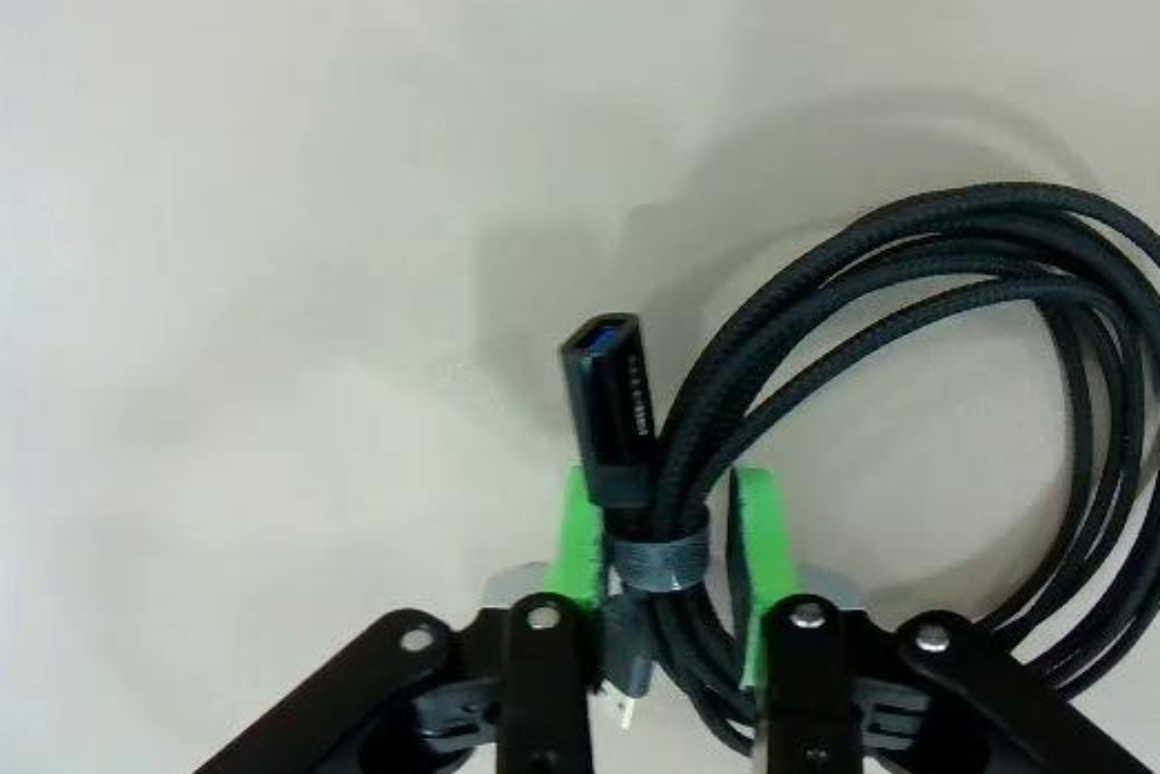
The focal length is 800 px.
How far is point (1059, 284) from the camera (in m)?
0.135
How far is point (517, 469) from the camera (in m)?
0.170
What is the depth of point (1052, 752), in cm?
7.2
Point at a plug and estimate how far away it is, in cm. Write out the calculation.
Pixel: (606, 384)
Opposite edges: (576, 430), (653, 419)
Span in the image = sqrt((653 - 576)^2 + (430 - 419)^2) = 78 px
Actual span ≈ 1.2 cm
Depth = focal length * actual span / span in the image = 800 * 1.2 / 78 = 12.3 cm
